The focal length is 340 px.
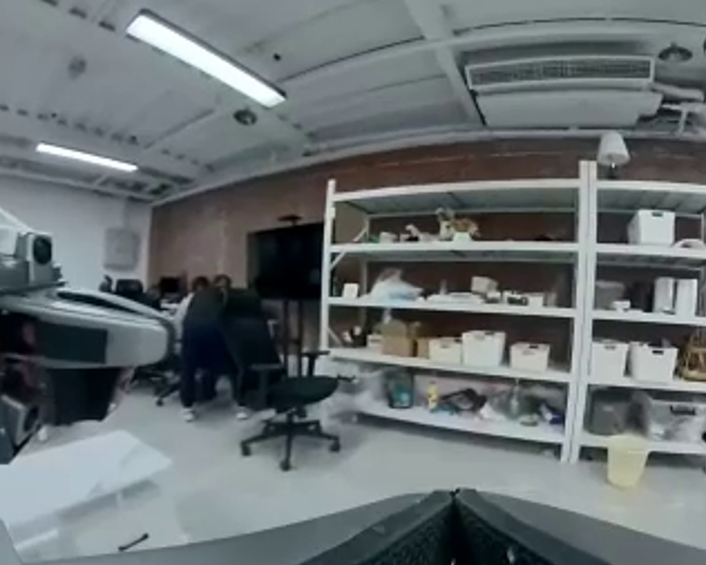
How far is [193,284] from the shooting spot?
362.1 centimetres

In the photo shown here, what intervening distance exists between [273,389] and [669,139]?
3.504 metres

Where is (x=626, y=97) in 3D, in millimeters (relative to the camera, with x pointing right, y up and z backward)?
(1733, 1371, -1712)

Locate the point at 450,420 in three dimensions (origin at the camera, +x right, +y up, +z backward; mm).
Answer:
(655, -978, -2186)

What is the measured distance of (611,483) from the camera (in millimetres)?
1324

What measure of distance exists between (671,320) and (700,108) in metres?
1.623

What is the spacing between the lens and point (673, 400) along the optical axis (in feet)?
4.721

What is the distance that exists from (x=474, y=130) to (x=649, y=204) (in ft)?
5.112

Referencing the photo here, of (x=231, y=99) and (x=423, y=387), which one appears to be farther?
(x=231, y=99)

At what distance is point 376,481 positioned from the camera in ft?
5.659

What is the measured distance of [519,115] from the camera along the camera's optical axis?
91.67 inches

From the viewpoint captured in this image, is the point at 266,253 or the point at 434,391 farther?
the point at 266,253

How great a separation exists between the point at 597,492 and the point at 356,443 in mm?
1616

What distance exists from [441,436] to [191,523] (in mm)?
1707

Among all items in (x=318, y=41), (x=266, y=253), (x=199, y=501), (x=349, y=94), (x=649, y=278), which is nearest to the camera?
(x=199, y=501)

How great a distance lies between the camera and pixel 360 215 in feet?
11.062

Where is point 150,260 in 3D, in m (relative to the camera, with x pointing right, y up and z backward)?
(-3.501, 0.447, -5.855)

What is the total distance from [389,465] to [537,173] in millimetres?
2527

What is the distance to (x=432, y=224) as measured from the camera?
2.955m

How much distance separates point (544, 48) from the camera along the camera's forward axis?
189.0 cm

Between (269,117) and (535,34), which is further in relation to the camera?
(269,117)

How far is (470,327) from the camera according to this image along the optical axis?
270.9 centimetres

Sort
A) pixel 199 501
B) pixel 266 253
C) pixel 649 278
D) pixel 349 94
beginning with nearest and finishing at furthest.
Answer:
pixel 199 501, pixel 649 278, pixel 349 94, pixel 266 253
